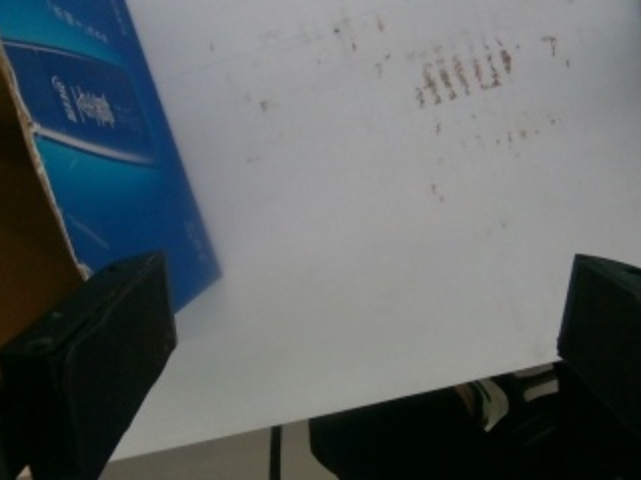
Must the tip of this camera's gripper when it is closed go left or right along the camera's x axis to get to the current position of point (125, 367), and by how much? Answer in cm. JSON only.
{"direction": "left", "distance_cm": 4.5}

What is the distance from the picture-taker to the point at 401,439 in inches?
18.65

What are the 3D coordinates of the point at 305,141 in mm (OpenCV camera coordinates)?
(-12, -76, 334)

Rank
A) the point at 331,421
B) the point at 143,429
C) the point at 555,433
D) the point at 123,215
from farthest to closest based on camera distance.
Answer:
the point at 555,433, the point at 331,421, the point at 143,429, the point at 123,215

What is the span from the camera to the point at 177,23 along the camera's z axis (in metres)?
0.325

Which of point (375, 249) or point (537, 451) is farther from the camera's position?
point (537, 451)

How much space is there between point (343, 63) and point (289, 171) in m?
0.090

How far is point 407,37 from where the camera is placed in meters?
0.317

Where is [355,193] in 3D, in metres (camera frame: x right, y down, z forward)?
(0.027, -0.037, 0.338)

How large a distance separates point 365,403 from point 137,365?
12.47 inches

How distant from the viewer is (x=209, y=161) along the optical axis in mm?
340

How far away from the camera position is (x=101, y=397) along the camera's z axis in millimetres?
69

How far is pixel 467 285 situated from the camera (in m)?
0.346

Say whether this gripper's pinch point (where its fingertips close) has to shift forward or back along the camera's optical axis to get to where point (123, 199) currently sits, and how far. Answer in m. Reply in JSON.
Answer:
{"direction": "forward", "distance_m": 0.124}

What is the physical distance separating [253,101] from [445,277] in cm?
20.3

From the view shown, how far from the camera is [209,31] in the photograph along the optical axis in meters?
0.324

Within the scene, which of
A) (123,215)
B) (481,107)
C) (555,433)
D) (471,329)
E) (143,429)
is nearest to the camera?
(123,215)

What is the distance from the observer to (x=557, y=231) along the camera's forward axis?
0.335 metres

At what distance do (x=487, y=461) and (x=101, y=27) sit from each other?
0.571 m

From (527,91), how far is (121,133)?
281 mm

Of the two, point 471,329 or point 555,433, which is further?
point 555,433

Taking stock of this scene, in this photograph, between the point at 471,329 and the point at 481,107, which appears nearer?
the point at 481,107

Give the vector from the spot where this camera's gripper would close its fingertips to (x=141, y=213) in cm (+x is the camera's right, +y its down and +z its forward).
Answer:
(-11.4, -2.3, 14.0)

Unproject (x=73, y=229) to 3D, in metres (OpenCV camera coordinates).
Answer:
(-0.108, -0.005, 0.189)

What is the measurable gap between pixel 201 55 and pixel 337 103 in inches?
4.29

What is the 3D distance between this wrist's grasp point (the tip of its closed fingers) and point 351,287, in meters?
0.240

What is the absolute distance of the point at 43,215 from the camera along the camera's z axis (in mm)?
306
